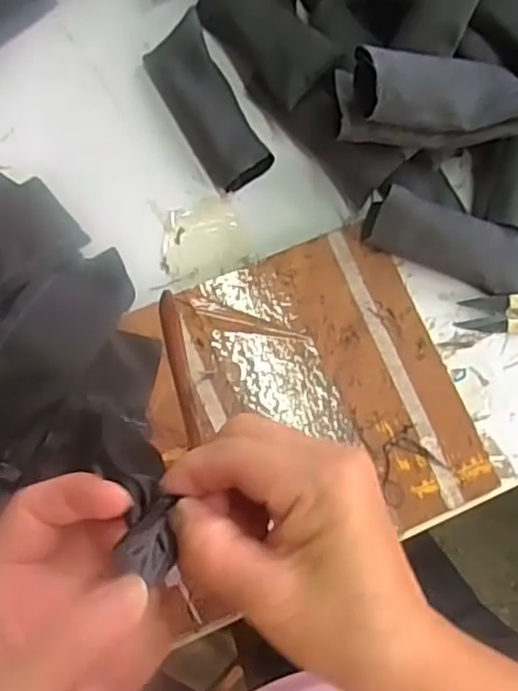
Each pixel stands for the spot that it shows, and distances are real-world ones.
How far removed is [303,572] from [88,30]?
392mm

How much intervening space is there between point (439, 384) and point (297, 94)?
0.622 ft

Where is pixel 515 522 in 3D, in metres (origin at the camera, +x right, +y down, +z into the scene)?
(0.423, 0.294, 1.130)

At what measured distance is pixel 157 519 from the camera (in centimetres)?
23.2

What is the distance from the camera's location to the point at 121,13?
0.469 m

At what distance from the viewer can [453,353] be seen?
42.4 centimetres

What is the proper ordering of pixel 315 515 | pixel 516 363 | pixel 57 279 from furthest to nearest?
pixel 516 363 → pixel 57 279 → pixel 315 515

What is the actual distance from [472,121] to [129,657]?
0.328m

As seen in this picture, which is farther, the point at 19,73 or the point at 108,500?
the point at 19,73

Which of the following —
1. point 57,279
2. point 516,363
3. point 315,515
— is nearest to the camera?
point 315,515

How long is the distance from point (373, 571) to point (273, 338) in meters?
0.203

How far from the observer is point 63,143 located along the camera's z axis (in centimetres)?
44.0

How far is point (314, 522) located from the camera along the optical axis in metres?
0.214

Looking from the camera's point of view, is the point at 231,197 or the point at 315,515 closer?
the point at 315,515

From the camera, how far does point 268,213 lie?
438mm

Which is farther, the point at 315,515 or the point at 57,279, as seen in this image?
the point at 57,279

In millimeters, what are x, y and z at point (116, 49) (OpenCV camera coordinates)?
(-92, -188, 461)

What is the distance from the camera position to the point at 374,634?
0.696ft

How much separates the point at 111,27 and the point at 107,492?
1.155 feet

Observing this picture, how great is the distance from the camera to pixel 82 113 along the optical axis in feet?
1.469

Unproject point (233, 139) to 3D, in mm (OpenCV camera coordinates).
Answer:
(-15, -120, 423)

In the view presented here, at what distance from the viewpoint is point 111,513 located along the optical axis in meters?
0.226

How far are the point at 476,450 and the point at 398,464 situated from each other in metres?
0.046
